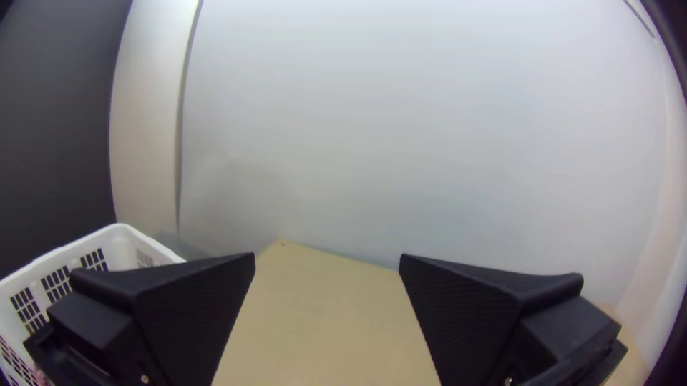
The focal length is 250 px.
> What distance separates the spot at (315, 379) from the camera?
26.9 cm, roughly.
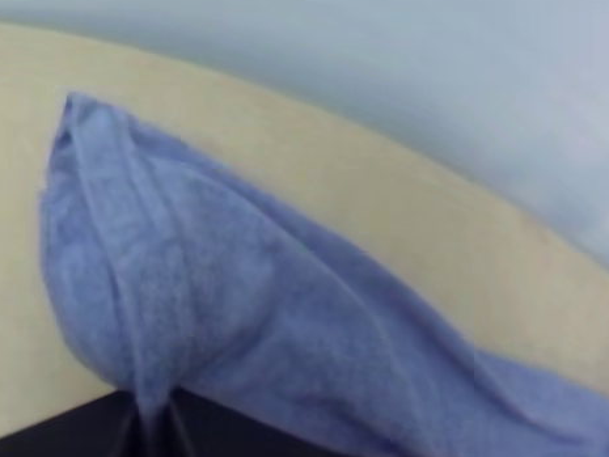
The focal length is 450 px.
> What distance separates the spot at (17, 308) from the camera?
17.5 cm, roughly.
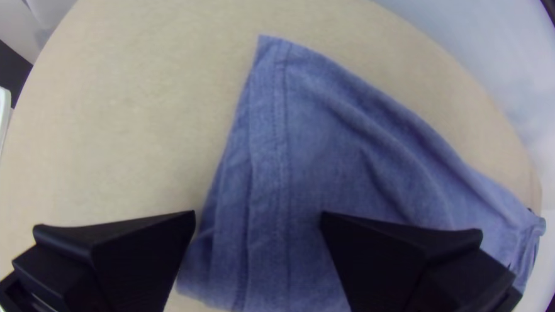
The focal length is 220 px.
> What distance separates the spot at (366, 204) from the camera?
12.5 cm, roughly.
